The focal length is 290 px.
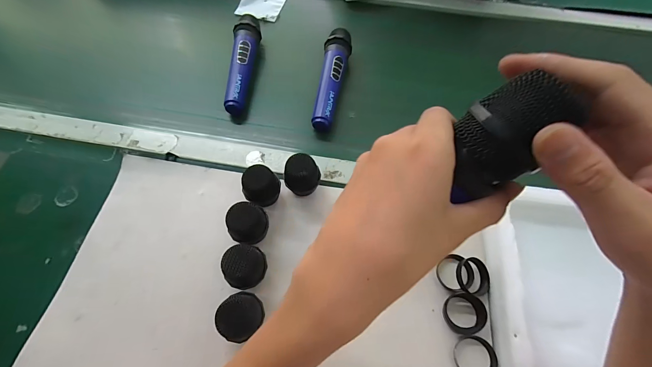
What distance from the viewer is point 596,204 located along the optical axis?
13.2cm

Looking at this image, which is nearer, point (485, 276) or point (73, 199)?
point (485, 276)

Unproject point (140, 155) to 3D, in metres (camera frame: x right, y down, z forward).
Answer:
(-0.275, -0.042, 0.424)

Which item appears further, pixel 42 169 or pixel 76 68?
pixel 76 68

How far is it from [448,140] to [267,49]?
0.543 m

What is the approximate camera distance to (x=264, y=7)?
2.000 feet

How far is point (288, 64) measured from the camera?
0.609m

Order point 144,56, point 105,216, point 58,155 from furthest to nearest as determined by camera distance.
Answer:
point 144,56, point 58,155, point 105,216

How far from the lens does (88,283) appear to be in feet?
1.141

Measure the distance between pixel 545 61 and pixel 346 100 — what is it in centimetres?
43.2

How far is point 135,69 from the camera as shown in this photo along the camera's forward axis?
0.928 m

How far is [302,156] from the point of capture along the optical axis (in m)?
0.362

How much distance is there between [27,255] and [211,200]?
22.7 centimetres

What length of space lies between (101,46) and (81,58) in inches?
2.61

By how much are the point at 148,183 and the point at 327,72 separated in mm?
320

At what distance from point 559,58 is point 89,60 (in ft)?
3.669

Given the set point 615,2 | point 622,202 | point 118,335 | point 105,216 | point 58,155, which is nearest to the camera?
point 622,202

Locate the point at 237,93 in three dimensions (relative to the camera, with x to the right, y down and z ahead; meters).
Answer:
(-0.142, -0.144, 0.458)

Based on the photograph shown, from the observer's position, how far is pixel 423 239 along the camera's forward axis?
0.461 feet

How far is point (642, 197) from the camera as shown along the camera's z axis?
0.125 metres

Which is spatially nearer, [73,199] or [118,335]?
[118,335]

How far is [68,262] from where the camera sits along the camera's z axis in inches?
14.11

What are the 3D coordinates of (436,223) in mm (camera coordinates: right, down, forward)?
(56, 20, 145)
